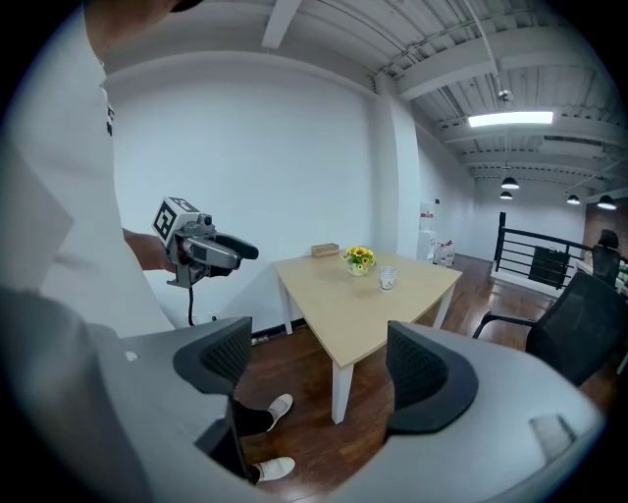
Q1. Compute the depth of pixel (283,307) in camera coordinates. (in meters)
A1. approximately 1.347 m

Q2. What is the distance between the cup at (388,280) and pixel (188,272), measured point to point, in meters?
A2. approximately 0.725 m

Q3. From this vantage point, how far off is the cup at (388,280), in meters?
A3. approximately 0.653 m

Q4. Range to pixel (290,120), in meters?
A4. approximately 1.053 m

Q5. Say the depth of pixel (188,272). (in meters)
A5. approximately 0.211 m

